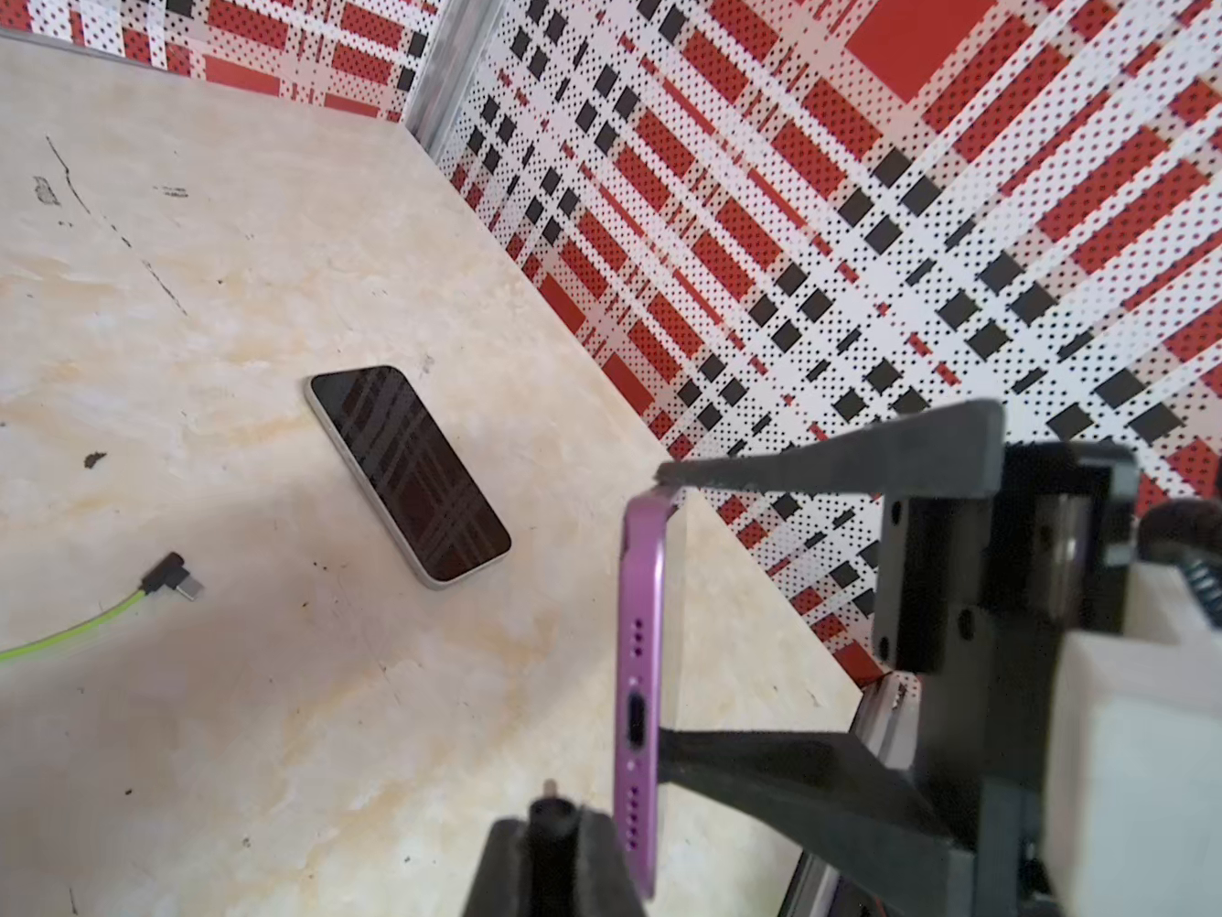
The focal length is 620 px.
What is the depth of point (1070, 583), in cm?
14.3
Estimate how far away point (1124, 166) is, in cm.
40.4
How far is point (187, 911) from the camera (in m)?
0.21
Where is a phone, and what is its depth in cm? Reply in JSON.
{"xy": [437, 512], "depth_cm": 37.4}
